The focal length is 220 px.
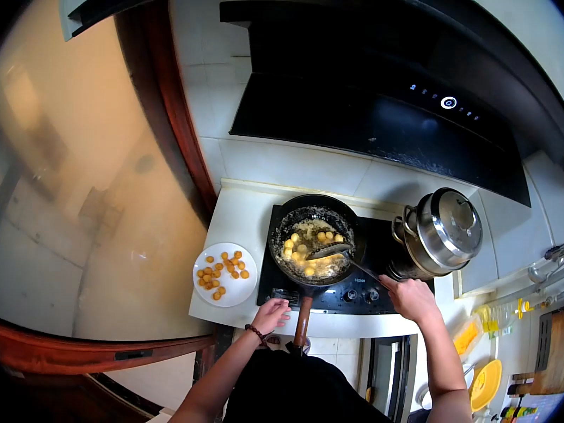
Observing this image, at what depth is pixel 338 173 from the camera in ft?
2.682

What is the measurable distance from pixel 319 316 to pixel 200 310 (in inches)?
17.33

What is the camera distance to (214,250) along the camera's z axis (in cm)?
82.9

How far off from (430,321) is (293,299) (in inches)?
20.20

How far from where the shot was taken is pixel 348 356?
1.260 m

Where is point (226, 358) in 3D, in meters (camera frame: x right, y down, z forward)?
(-0.132, 0.342, 0.407)

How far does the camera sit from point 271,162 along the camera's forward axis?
821 mm

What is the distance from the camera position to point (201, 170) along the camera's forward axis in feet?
2.767

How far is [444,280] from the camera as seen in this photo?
0.779 metres

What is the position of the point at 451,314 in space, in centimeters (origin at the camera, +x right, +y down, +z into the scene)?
(78.3, 48.9, 69.5)

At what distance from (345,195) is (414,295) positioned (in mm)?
606

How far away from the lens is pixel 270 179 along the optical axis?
0.941 meters

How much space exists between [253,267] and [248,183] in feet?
1.222

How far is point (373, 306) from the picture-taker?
0.746 meters

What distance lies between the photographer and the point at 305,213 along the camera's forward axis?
31.87 inches

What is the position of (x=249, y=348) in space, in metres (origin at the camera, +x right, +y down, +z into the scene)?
(-0.079, 0.322, 0.433)

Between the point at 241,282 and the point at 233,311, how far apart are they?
0.380 feet

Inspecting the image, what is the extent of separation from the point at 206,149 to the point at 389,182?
29.32 inches

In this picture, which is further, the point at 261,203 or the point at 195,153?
the point at 261,203
